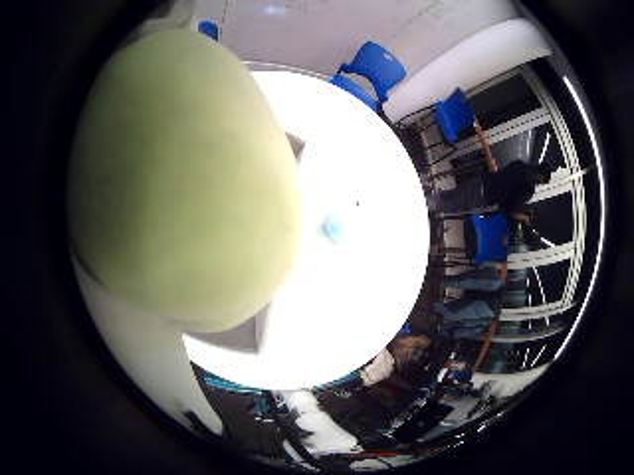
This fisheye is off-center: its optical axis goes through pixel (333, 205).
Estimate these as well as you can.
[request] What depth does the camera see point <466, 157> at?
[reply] around 195.7 cm
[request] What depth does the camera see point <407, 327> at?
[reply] around 97.5 cm
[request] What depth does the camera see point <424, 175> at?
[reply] around 215.4 cm
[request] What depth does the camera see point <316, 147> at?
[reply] around 41.4 cm
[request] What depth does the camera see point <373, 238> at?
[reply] around 45.3 cm
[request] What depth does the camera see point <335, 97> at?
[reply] around 49.7 cm
